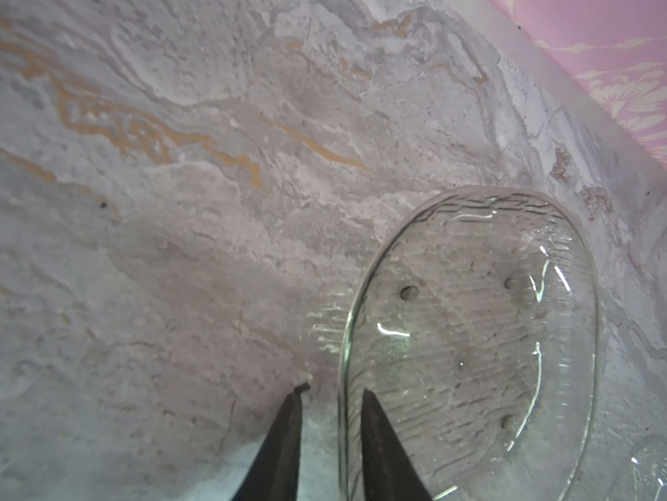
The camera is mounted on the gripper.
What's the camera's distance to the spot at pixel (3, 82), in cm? Around 6.6 cm.
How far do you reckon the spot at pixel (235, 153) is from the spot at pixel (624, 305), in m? My estimate is 0.263 m.
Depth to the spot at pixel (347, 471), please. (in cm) It's 10.9 cm away.
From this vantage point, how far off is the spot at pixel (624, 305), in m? 0.195 m from the camera.
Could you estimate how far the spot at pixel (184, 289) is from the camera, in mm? It's about 84 mm away.
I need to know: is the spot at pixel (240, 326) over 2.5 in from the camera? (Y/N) Y
